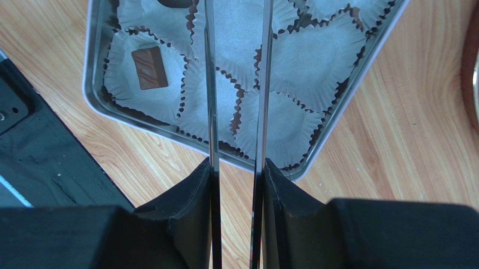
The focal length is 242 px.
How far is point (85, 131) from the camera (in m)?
0.258
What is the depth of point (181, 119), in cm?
20.2
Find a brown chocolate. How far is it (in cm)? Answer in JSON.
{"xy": [149, 67], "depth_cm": 20.3}
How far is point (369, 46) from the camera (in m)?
0.165
